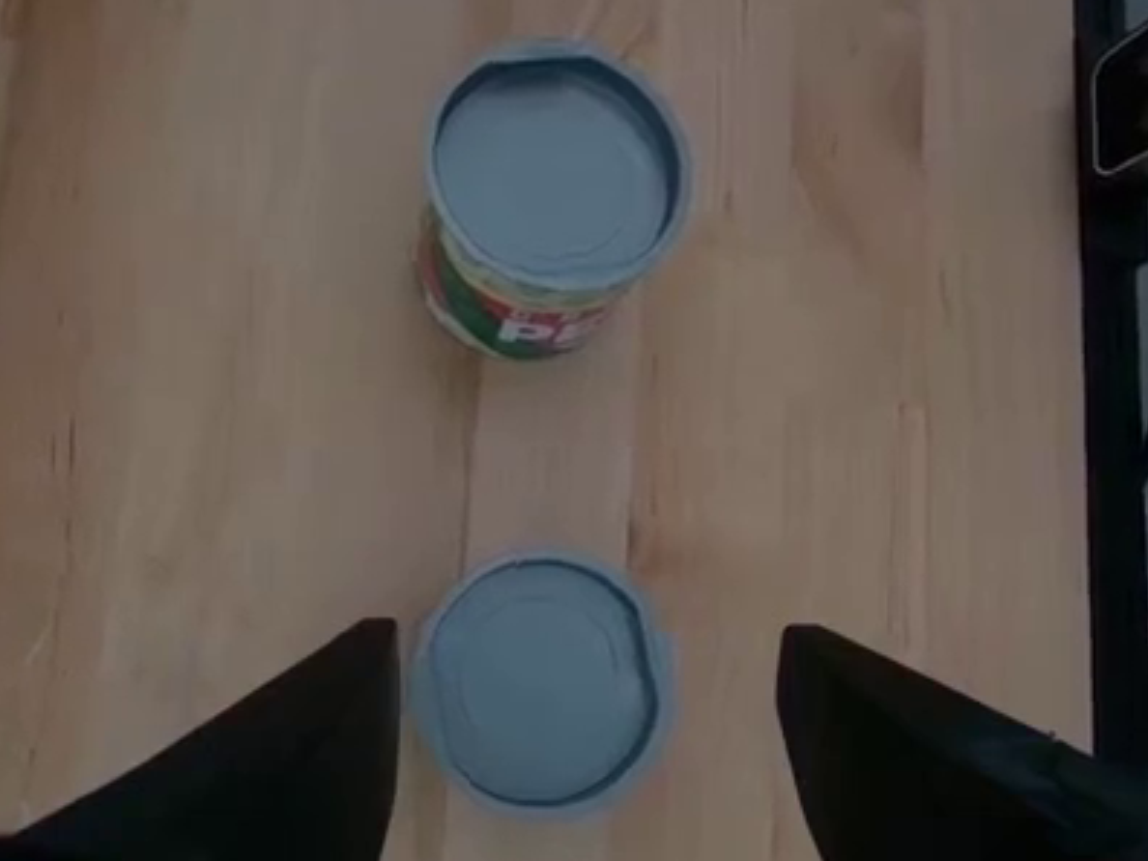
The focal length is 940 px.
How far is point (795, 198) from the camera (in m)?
0.294
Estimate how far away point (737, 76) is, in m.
0.297
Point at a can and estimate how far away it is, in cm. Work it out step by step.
Location: (558, 155)
Edges: (432, 314), (639, 79)
Apparent size = sqrt((639 - 432)**2 + (314 - 79)**2) = 313 px
Physical size ~ 8.0 cm
Distance from the camera = focal length * physical size / apparent size = 940 * 8.0 / 313 = 24.0 cm
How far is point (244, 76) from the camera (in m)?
0.271
